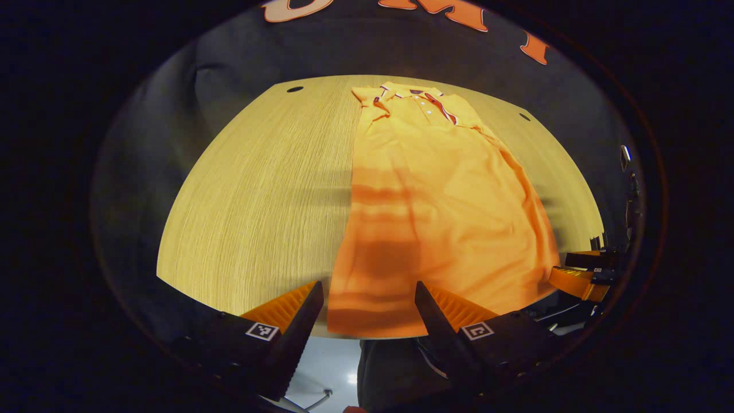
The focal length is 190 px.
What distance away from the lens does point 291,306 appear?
0.325 feet

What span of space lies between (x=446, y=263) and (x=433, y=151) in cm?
20.1

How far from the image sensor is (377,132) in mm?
297

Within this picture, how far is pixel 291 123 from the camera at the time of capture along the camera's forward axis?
12.83 inches

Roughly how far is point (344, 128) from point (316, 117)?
89mm

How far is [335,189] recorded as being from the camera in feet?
0.78

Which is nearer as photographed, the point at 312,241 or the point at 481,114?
the point at 312,241

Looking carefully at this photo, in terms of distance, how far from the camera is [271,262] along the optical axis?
187 millimetres

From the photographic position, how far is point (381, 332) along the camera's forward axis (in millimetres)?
145

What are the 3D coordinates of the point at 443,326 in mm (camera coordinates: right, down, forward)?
(41, 71, 75)

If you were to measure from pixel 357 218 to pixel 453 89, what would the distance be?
0.64 meters

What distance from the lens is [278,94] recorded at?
43.0 centimetres

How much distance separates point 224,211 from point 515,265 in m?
0.42

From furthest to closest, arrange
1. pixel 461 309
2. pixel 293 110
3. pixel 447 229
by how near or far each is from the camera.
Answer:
1. pixel 293 110
2. pixel 447 229
3. pixel 461 309

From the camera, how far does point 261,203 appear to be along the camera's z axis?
225 mm

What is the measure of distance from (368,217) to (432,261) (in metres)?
0.09

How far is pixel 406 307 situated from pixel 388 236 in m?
0.09

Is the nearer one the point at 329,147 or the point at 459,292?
the point at 459,292

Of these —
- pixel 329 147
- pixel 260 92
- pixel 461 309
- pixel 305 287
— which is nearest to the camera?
pixel 461 309

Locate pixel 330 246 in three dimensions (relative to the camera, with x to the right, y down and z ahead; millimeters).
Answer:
(-42, 45, 199)

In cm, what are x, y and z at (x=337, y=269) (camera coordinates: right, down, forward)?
(-3.1, 6.9, 18.1)

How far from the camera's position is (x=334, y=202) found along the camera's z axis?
228 millimetres
